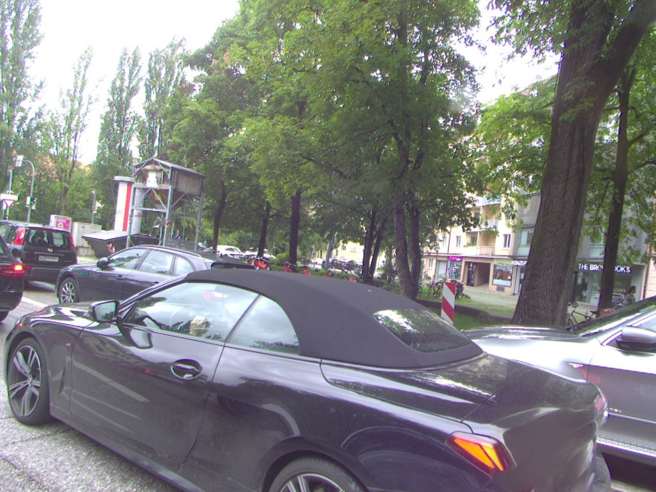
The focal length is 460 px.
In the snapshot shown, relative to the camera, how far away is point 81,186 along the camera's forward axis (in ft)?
198

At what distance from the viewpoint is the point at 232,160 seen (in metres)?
18.3

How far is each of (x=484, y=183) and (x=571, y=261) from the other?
4.72m

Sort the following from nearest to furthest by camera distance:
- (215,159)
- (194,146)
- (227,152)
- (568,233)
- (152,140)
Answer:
(568,233)
(227,152)
(194,146)
(215,159)
(152,140)

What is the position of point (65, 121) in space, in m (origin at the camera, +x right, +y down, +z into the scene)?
(-33.38, -15.12, 60.79)

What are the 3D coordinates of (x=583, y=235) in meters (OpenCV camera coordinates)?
(5.43, -0.22, 9.48)

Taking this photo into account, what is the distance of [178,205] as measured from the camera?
20.0 m

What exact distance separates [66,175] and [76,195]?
2.63 m

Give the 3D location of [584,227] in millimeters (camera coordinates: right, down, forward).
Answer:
(5443, -382, 9487)

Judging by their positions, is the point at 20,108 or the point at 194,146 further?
the point at 20,108

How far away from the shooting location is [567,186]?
9385 mm

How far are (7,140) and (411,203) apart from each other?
54.9m

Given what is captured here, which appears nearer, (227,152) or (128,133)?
(227,152)

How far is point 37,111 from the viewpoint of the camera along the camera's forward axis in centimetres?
5364

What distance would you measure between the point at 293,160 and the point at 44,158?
53771 mm

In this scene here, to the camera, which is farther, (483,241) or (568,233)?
(483,241)

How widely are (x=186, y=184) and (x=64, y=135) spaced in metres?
50.9

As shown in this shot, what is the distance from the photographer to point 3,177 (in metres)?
52.9

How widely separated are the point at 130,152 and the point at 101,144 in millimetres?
9800

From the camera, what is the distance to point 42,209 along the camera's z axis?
198 feet

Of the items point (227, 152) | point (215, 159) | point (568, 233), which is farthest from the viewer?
point (215, 159)

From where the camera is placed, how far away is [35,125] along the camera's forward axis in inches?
2169

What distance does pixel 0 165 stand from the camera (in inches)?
2082
